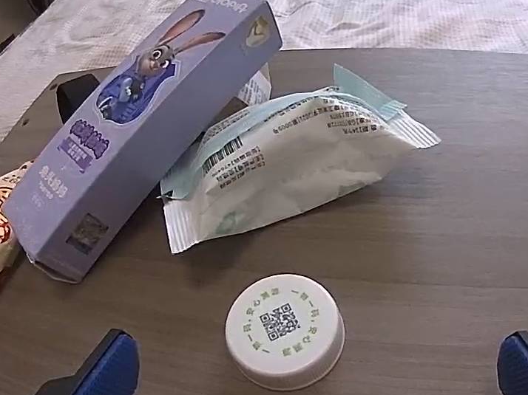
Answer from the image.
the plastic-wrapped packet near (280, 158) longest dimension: 10.7 centimetres
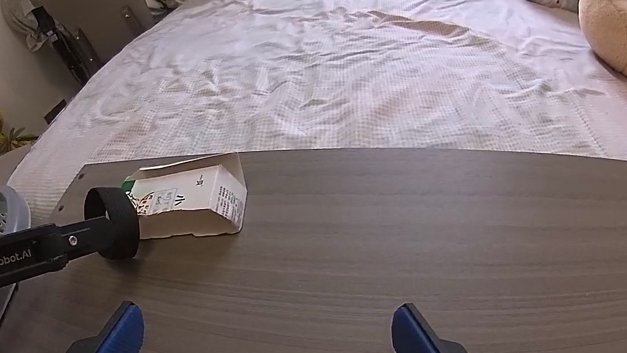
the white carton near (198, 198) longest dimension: 7.4 centimetres
